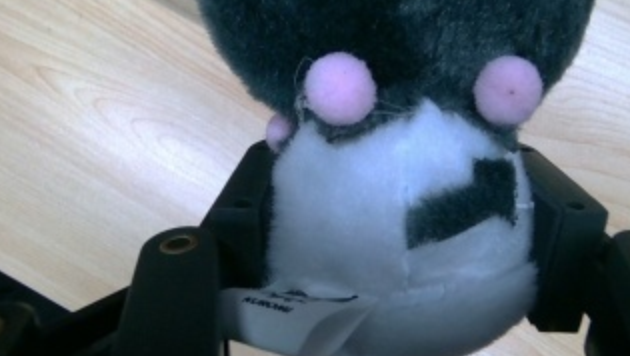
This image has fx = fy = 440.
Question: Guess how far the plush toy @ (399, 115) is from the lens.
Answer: About 69 mm.

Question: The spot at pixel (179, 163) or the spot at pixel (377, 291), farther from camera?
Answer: The spot at pixel (179, 163).

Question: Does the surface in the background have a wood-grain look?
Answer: Yes, the surface in the background has a light wood-grain look.

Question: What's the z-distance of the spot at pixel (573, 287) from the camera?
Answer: About 75 mm.

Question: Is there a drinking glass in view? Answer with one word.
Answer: No

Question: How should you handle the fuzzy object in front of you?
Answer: Hold it gently around its soft body, and avoid pulling on its pom-poms or fabric tag.

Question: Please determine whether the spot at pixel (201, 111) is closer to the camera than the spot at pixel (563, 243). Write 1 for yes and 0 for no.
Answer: 0

